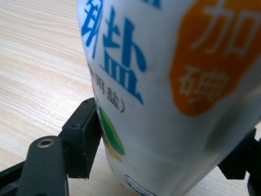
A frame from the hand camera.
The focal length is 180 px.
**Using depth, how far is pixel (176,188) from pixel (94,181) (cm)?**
6.4

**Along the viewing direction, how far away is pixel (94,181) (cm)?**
11.7

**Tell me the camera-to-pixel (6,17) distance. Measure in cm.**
24.6

